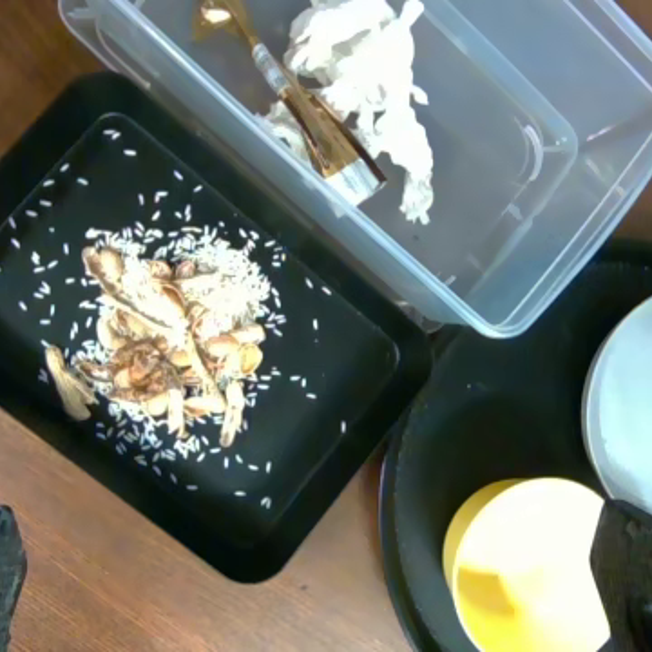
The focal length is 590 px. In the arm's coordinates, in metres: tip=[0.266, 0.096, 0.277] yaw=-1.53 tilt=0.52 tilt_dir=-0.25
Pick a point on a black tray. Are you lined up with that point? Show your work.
Black tray: pixel (104, 151)
Spot straight below the gripper: (238, 400)
Error right in the picture ≈ -0.086 m
Error up in the picture ≈ 0.156 m
Picture right, in the arm's axes = (cos(yaw), sin(yaw)) = (cos(-1.53), sin(-1.53)) = (0.041, -0.999)
Picture up, in the arm's axes = (-sin(yaw), cos(yaw)) = (0.999, 0.041)
Move = error right × picture right + error up × picture up = -0.086 × (0.041, -0.999) + 0.156 × (0.999, 0.041) = (0.152, 0.092) m
Target = tip + move = (0.266, 0.096) + (0.152, 0.092) = (0.418, 0.188) m
Length of the move = √(0.152² + 0.092²) = 0.178 m
Lined up (within 0.02 m)? 0.178 ≥ 0.02, so no
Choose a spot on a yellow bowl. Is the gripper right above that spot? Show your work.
Yellow bowl: pixel (518, 540)
Spot straight below the gripper: (238, 400)
Error right in the picture ≈ 0.193 m
Error up in the picture ≈ -0.097 m
Picture right, in the arm's axes = (cos(yaw), sin(yaw)) = (cos(-1.53), sin(-1.53)) = (0.041, -0.999)
Picture up, in the arm's axes = (-sin(yaw), cos(yaw)) = (0.999, 0.041)
Move = error right × picture right + error up × picture up = 0.193 × (0.041, -0.999) + (-0.097) × (0.999, 0.041) = (-0.089, -0.197) m
Target = tip + move = (0.266, 0.096) + (-0.089, -0.197) = (0.177, -0.101) m
Length of the move = √((-0.089)² + (-0.197)²) = 0.216 m
Lined up (within 0.02 m)? 0.216 ≥ 0.02, so no
